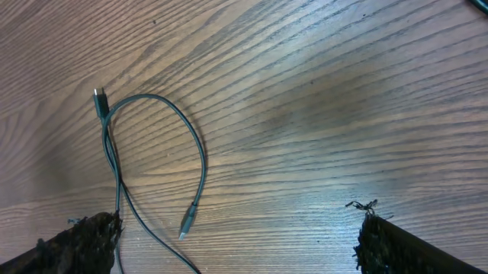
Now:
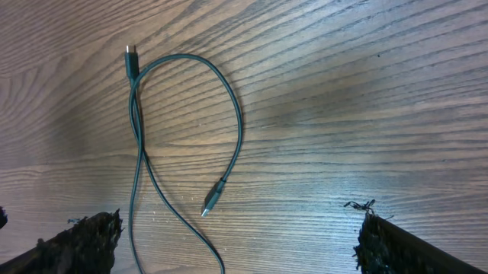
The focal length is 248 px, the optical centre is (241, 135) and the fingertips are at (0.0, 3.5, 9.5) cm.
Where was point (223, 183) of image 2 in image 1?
[195, 206]
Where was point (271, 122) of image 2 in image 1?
[229, 148]
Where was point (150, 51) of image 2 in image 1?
[117, 91]
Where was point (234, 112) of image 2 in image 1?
[195, 142]
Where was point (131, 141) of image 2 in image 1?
[110, 173]
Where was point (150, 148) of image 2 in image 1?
[127, 179]
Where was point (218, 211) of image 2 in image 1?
[195, 233]
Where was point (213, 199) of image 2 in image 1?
[187, 223]
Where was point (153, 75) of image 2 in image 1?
[122, 113]
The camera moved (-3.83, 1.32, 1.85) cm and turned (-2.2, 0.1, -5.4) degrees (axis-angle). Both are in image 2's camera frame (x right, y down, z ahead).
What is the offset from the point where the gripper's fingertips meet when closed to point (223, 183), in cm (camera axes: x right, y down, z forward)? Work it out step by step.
Same point in image 1: (195, 206)
Lens distortion: small
With the camera's turn undone = (195, 206) rotated by (2.2, -0.1, 5.4) degrees = (189, 191)
Disparity in x = 189 - 223 = -34 px
Pixels from centre = 189 - 241 = -52 px
Depth = (focal length × move right - pixels from centre × move ahead) / disparity = (248 × (-3.83) - (-52) × 1.85) / (-34) = (-949.84 - (-96.2)) / (-34) = -853.64 / (-34) = 25.1 cm
Right of the camera = (x - centre x) × depth / focal length = (223 - 241) × 25.1 / 248 = -1.8 cm
Down from the camera = (y - centre y) × depth / focal length = (183 - 135) × 25.1 / 248 = 4.9 cm
Offset = (right, down, depth) - fingertips = (-1.8, 4.9, 25.1) - (0.0, 3.5, 9.5) = (-1.8, 1.4, 15.6) cm
Between the fingers? no
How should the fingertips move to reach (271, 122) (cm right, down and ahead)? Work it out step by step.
Same point in image 1: (229, 148)
Lens distortion: small
With the camera's turn undone = (229, 148) rotated by (2.2, -0.1, 5.4) degrees = (228, 137)
Disparity in x = 228 - 271 = -43 px
Pixels from centre = 228 - 241 = -13 px
Depth = (focal length × move right - pixels from centre × move ahead) / disparity = (248 × (-3.83) - (-13) × 1.85) / (-43) = (-949.84 - (-24.05)) / (-43) = -925.79 / (-43) = 21.5 cm
Right of the camera = (x - centre x) × depth / focal length = (271 - 241) × 21.5 / 248 = 2.6 cm
Down from the camera = (y - centre y) × depth / focal length = (122 - 135) × 21.5 / 248 = -1.1 cm
Offset = (right, down, depth) - fingertips = (2.6, -1.1, 21.5) - (0.0, 3.5, 9.5) = (2.6, -4.6, 12.0) cm
Between the fingers? no
